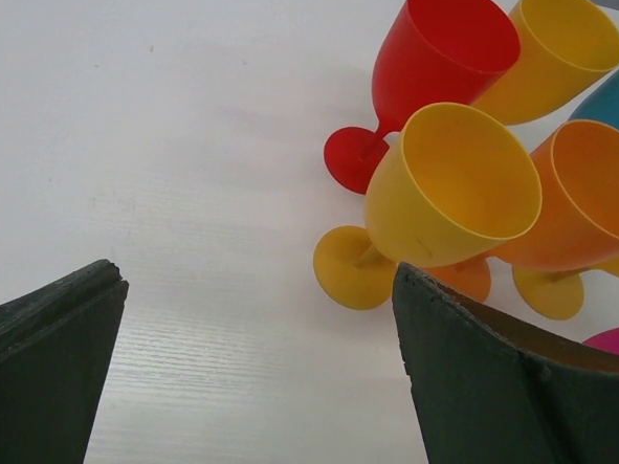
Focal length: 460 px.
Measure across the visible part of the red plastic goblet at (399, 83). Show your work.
Physical size: about 18.0 cm
Endpoints: (325, 152), (490, 1)
Size in the image = sqrt((490 - 325)^2 + (152 - 1)^2) = 224 px
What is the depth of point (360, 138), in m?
0.444
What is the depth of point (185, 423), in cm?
31.1
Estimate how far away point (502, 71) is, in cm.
27.6
